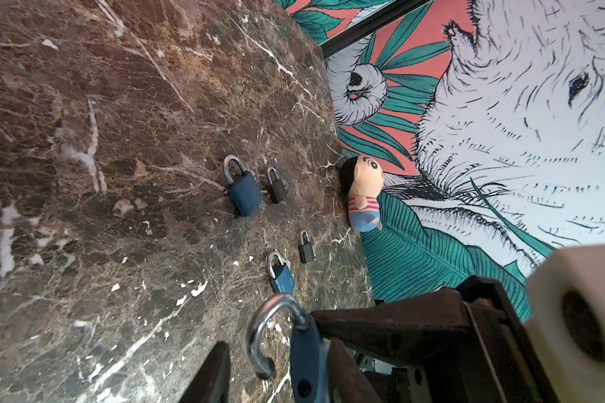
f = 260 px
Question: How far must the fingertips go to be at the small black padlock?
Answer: 12.2 in

